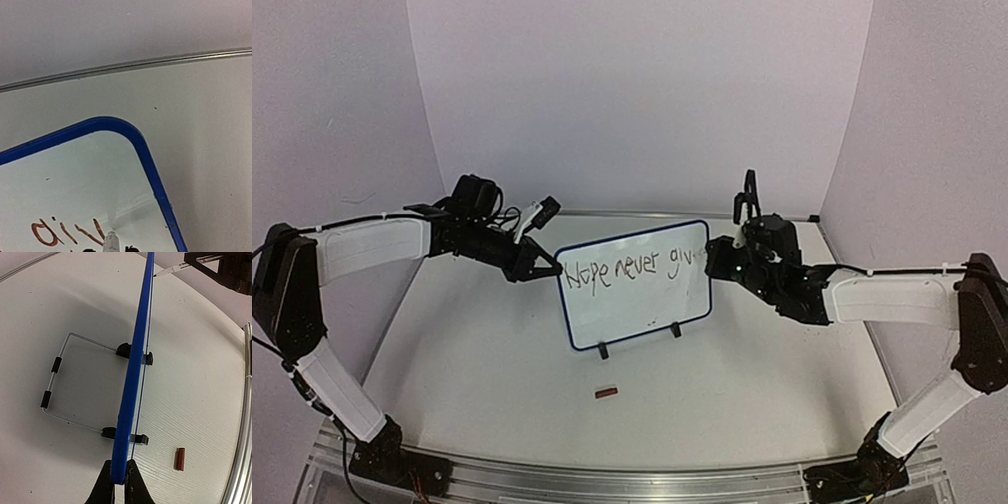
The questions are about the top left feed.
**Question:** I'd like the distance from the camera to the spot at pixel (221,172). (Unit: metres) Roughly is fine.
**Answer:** It's about 0.32 m away.

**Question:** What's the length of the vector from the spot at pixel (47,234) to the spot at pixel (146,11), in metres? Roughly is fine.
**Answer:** ~0.41 m

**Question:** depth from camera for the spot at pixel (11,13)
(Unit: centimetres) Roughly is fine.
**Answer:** Depth: 49 cm.

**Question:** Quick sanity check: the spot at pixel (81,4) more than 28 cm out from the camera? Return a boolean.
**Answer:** true

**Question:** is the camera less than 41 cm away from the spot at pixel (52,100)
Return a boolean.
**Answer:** false

